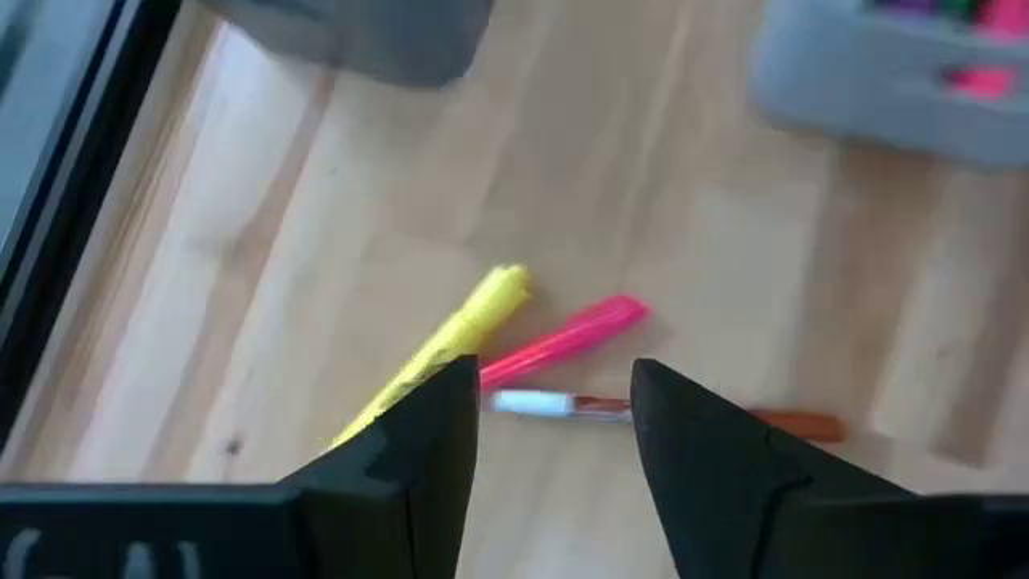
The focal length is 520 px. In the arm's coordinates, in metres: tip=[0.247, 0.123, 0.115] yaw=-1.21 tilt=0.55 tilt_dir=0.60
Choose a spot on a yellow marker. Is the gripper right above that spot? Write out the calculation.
Yellow marker: pixel (499, 296)
Spot straight below the gripper: (583, 390)
Offset right in the image ≈ -0.035 m
Offset up in the image ≈ 0.039 m
Image right, in the arm's axes = (cos(yaw), sin(yaw)) = (cos(-1.21), sin(-1.21)) = (0.353, -0.936)
Image up, in the arm's axes = (-sin(yaw), cos(yaw)) = (0.936, 0.353)
Move = offset right × image right + offset up × image up = -0.035 × (0.353, -0.936) + 0.039 × (0.936, 0.353) = (0.024, 0.047) m
Target = tip + move = (0.247, 0.123) + (0.024, 0.047) = (0.271, 0.170) m
Distance to move = √(0.024² + 0.047²) = 0.053 m
Lined up (within 0.02 m)? 0.053 ≥ 0.02, so no
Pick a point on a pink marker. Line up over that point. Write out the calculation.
Pink marker: pixel (608, 316)
Spot straight below the gripper: (583, 390)
Offset right in the image ≈ 0.010 m
Offset up in the image ≈ 0.029 m
Image right, in the arm's axes = (cos(yaw), sin(yaw)) = (cos(-1.21), sin(-1.21)) = (0.353, -0.936)
Image up, in the arm's axes = (-sin(yaw), cos(yaw)) = (0.936, 0.353)
Move = offset right × image right + offset up × image up = 0.010 × (0.353, -0.936) + 0.029 × (0.936, 0.353) = (0.031, 0.001) m
Target = tip + move = (0.247, 0.123) + (0.031, 0.001) = (0.278, 0.124) m
Distance to move = √(0.031² + 0.001²) = 0.031 m
Lined up already (within 0.02 m)? 0.031 ≥ 0.02, so no
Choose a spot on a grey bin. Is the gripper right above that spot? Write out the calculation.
Grey bin: pixel (852, 63)
Spot straight below the gripper: (583, 390)
Offset right in the image ≈ 0.088 m
Offset up in the image ≈ 0.099 m
Image right, in the arm's axes = (cos(yaw), sin(yaw)) = (cos(-1.21), sin(-1.21)) = (0.353, -0.936)
Image up, in the arm's axes = (-sin(yaw), cos(yaw)) = (0.936, 0.353)
Move = offset right × image right + offset up × image up = 0.088 × (0.353, -0.936) + 0.099 × (0.936, 0.353) = (0.124, -0.047) m
Target = tip + move = (0.247, 0.123) + (0.124, -0.047) = (0.371, 0.076) m
Distance to move = √(0.124² + (-0.047)²) = 0.133 m
Lined up (within 0.02 m)? 0.133 ≥ 0.02, so no
